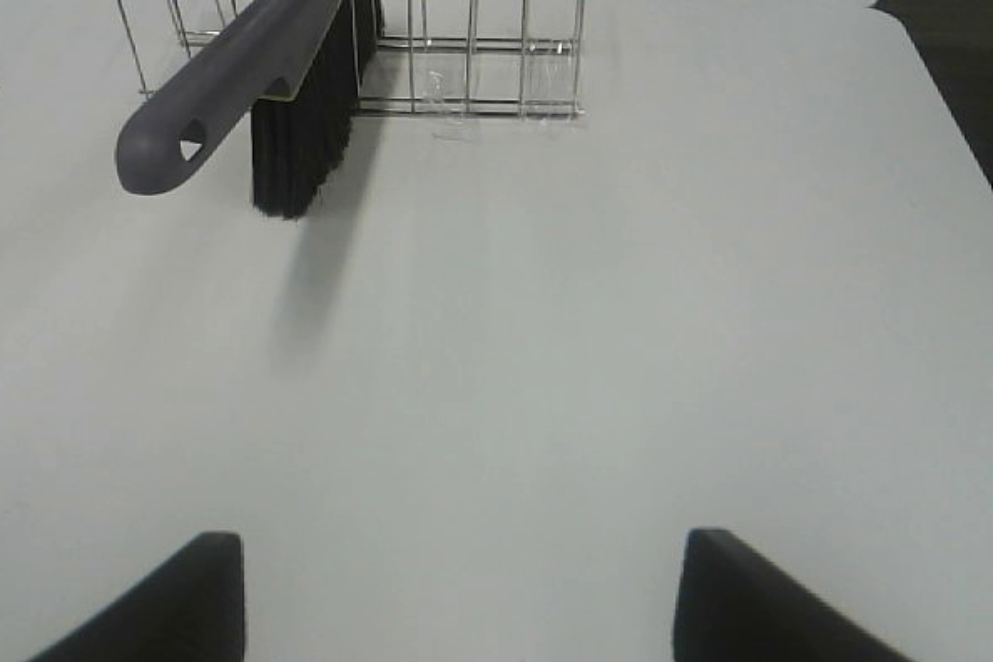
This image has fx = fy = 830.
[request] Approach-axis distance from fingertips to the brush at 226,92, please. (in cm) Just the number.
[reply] 27.7
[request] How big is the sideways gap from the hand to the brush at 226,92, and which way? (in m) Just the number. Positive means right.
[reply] -0.093
